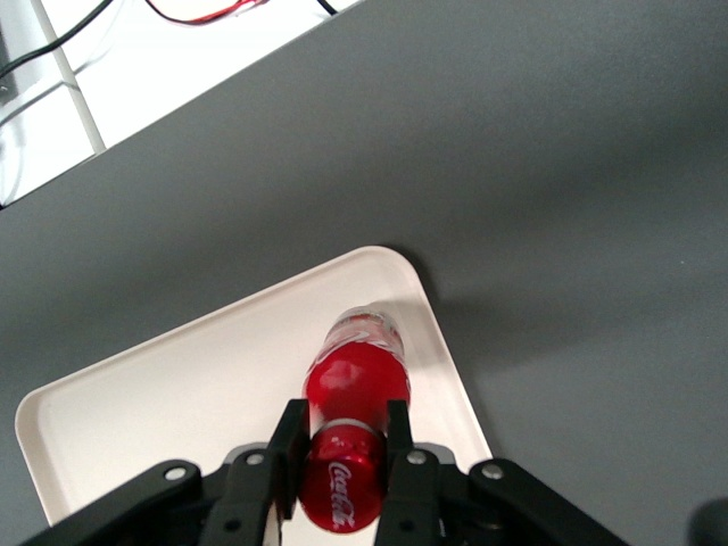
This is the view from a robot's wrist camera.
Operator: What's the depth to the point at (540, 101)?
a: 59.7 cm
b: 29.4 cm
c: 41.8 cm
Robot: b
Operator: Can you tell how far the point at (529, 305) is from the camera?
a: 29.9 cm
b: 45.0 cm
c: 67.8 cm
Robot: a
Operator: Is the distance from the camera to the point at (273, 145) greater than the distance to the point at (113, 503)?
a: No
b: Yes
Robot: b
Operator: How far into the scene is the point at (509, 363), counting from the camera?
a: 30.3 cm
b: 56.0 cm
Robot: a
